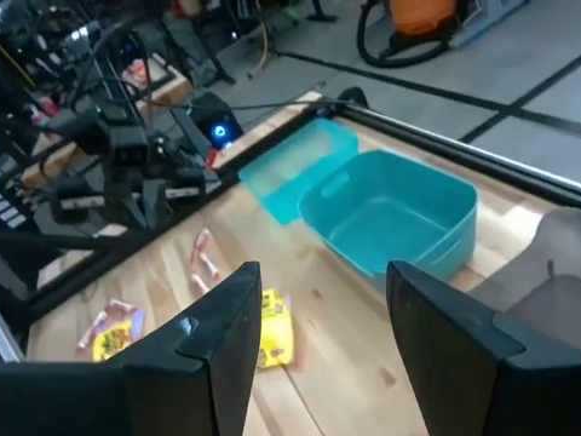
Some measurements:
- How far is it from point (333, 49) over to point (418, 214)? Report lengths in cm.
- About 321.1 cm apart.
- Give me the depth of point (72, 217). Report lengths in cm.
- Somewhere near 48.7 cm.
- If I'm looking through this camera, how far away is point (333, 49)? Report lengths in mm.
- Roughly 3372 mm.
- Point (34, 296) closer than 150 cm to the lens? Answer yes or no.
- yes
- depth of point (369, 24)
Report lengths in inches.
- It's roughly 134.8 in from the lens.
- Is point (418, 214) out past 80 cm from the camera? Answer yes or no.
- no
